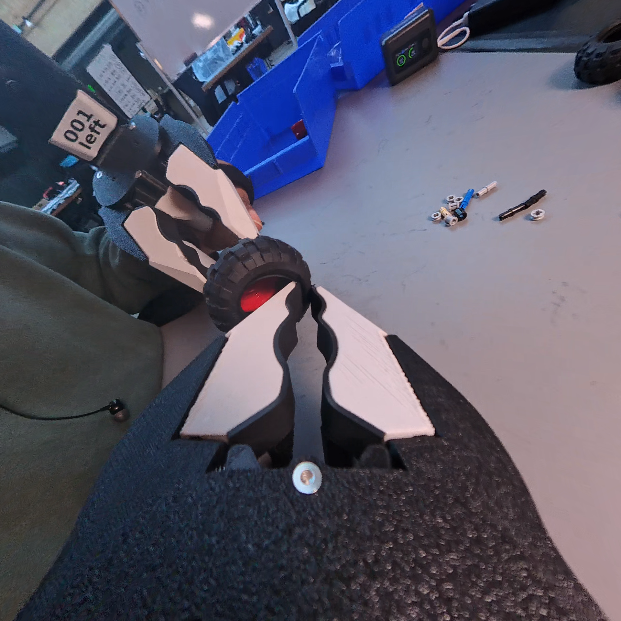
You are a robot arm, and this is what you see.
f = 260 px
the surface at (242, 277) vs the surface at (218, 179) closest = The surface at (242, 277)
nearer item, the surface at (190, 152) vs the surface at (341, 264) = The surface at (190, 152)
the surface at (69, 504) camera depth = 18.7 cm
